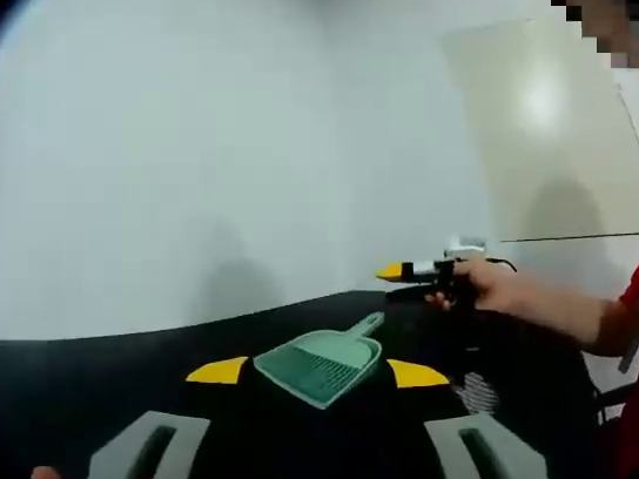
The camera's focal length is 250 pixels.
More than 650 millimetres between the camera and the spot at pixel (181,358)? Nope
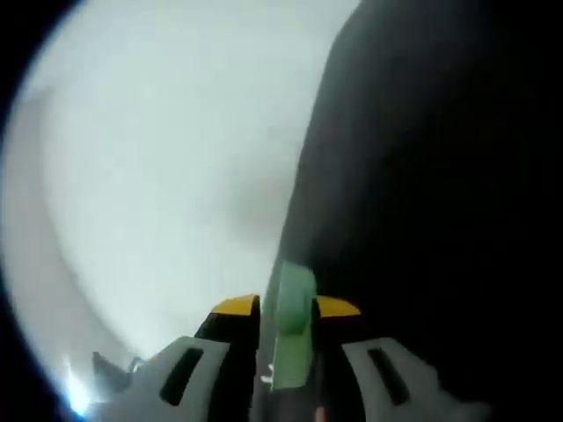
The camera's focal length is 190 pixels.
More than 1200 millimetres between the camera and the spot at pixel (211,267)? Nope
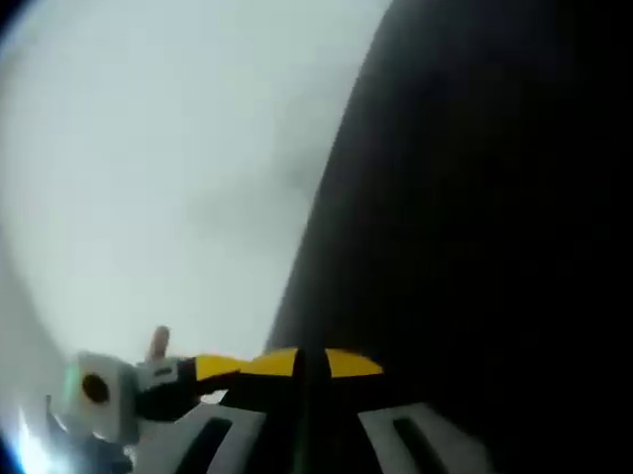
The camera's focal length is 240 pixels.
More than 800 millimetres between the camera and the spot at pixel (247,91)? Nope
